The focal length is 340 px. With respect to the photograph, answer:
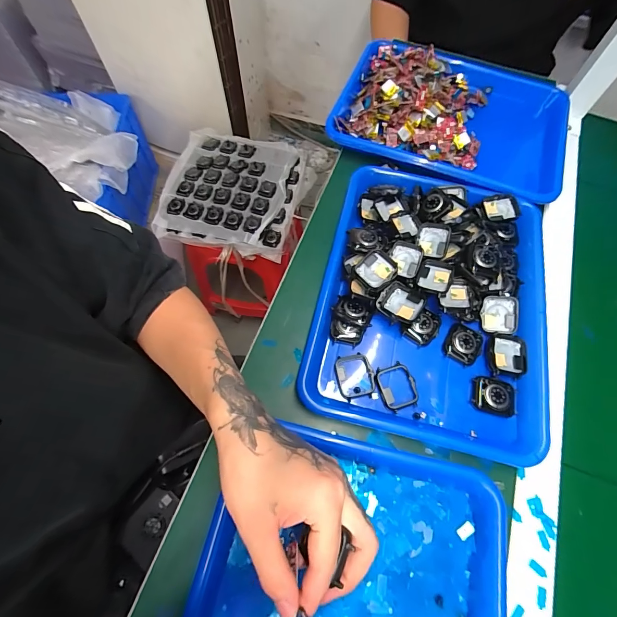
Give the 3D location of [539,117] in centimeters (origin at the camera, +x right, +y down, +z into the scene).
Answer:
(37.7, -31.3, 54.9)

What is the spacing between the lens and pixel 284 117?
1.43 metres

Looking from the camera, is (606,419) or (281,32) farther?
(281,32)

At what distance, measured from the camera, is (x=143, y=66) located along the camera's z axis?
1.08m

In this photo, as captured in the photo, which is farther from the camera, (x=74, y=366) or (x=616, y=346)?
(x=616, y=346)

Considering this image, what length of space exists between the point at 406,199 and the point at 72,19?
128.6cm

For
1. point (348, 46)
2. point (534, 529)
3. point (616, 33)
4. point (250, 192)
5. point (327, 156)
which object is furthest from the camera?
point (327, 156)

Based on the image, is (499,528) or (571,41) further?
(571,41)

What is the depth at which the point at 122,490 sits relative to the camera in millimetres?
339

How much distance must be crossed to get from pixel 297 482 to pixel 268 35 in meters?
1.48

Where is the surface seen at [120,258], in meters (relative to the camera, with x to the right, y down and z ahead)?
(-0.179, -0.048, 0.320)

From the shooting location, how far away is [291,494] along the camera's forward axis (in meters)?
0.20

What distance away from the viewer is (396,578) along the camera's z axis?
0.29 metres

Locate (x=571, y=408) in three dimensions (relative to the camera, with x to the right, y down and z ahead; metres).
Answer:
(0.724, 0.276, 0.924)

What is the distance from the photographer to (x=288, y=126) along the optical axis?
144.7 centimetres

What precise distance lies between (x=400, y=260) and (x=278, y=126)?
4.311ft

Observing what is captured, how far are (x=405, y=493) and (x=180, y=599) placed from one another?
219 mm

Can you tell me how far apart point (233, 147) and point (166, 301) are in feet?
2.22

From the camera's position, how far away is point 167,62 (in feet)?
3.49

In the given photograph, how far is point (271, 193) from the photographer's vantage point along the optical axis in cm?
82.0

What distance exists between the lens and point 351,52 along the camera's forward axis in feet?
3.61

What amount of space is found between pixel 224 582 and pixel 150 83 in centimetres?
136.4

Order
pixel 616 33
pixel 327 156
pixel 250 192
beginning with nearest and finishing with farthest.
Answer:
pixel 616 33 < pixel 250 192 < pixel 327 156
